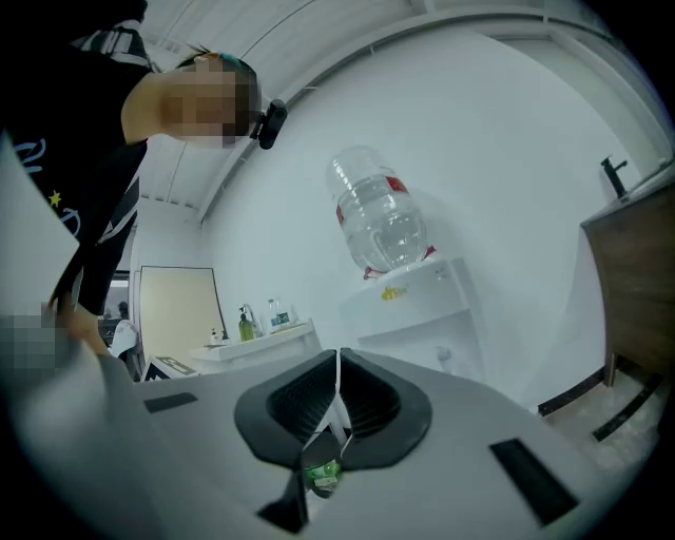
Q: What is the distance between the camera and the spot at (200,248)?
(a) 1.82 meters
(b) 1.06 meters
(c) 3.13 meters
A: (a)
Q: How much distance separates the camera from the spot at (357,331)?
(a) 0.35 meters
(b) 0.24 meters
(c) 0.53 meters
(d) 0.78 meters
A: (a)
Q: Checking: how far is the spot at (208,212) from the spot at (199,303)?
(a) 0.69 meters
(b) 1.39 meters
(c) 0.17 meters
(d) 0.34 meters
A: (b)
